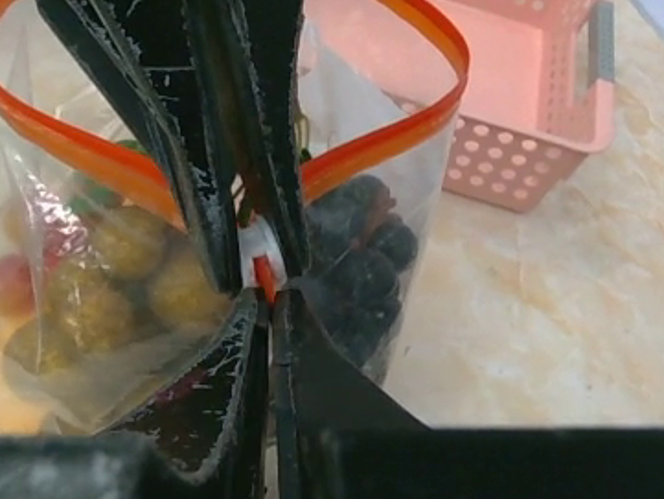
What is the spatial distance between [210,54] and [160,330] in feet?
0.28

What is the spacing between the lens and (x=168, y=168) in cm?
13.9

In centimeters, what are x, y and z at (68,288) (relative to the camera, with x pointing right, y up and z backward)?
(-7.0, -1.0, -18.8)

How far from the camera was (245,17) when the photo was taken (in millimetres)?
114

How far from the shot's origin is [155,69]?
0.11m

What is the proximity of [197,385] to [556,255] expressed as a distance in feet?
1.38

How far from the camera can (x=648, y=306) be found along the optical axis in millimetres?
473

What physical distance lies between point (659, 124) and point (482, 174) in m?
0.20

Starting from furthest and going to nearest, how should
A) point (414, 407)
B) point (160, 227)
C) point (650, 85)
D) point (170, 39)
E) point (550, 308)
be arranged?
point (650, 85) > point (550, 308) > point (414, 407) > point (160, 227) > point (170, 39)

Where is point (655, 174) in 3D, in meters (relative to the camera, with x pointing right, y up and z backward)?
(0.237, 0.056, -0.536)

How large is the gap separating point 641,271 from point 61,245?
406 mm

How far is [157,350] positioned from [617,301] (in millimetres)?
367

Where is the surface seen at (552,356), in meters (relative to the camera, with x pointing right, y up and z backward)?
(0.131, -0.063, -0.441)

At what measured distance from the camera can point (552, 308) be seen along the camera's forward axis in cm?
45.8

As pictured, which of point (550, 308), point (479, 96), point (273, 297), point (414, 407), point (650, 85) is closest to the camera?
point (273, 297)

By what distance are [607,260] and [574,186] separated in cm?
5.9

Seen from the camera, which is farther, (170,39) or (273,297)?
(273,297)

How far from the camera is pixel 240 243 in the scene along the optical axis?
145 millimetres

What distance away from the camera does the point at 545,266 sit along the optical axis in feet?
1.55

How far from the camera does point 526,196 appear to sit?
0.47 metres

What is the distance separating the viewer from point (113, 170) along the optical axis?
16.8cm

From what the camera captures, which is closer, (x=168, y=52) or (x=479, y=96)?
(x=168, y=52)

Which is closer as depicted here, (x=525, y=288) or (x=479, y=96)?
(x=525, y=288)
